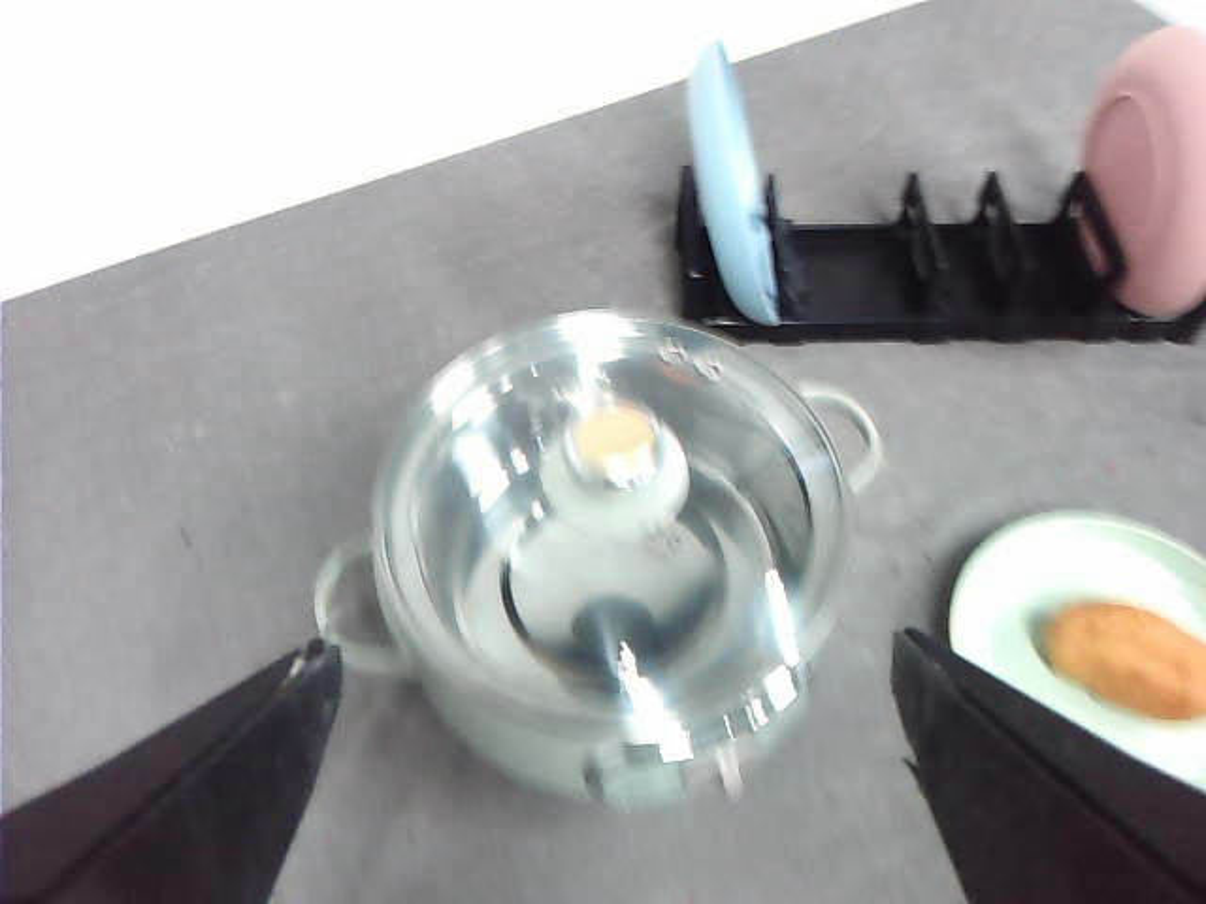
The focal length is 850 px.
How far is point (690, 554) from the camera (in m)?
0.54
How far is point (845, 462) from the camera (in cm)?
45.9
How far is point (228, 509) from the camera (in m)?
0.60
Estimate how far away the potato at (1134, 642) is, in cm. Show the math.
Physical size ≈ 5.6 cm
Endpoints: (1113, 701), (1146, 610)
Size in pixels = √((1146 - 1113)² + (701 - 610)²) = 97 px
Depth = focal length · physical size / size in pixels = 850 · 5.6 / 97 = 49.1 cm
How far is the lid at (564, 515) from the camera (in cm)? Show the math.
Physical size ≈ 23.2 cm
Endpoints: (379, 480), (828, 565)
Size in pixels = √((828 - 379)² + (565 - 480)²) = 457 px
Depth = focal length · physical size / size in pixels = 850 · 23.2 / 457 = 43.2 cm
